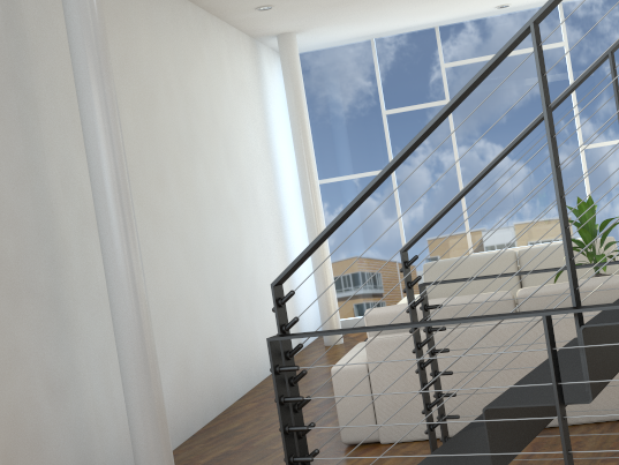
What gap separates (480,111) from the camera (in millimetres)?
8567

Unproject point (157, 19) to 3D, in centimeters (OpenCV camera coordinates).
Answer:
(-83, -116, 555)

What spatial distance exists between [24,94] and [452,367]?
2015mm

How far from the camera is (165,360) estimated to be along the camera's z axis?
16.0ft

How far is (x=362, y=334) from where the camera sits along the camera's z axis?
27.0 ft

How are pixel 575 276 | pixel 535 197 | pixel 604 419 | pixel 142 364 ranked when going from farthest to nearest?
pixel 535 197 → pixel 604 419 → pixel 142 364 → pixel 575 276

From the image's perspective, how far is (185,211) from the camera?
552 cm

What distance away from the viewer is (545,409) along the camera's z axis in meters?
2.78

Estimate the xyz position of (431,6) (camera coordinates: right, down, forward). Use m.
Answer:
(0.91, -1.68, 7.64)

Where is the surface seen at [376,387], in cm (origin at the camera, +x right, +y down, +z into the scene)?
(28, 65, 427)

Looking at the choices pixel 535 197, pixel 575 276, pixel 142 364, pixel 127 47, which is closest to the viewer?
pixel 575 276

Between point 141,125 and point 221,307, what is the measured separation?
135 centimetres

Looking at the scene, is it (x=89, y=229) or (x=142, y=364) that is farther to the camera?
(x=89, y=229)

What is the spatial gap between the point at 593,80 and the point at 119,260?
5.67m

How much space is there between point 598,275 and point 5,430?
10.9ft

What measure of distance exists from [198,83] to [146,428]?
2.87 m

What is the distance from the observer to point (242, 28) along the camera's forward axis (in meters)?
7.32

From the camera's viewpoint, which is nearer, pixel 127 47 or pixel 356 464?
pixel 356 464

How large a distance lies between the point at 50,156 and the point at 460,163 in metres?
5.18

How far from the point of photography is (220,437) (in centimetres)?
494

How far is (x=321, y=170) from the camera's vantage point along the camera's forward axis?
8842mm

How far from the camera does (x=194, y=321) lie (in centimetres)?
540

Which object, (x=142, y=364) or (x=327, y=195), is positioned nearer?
(x=142, y=364)
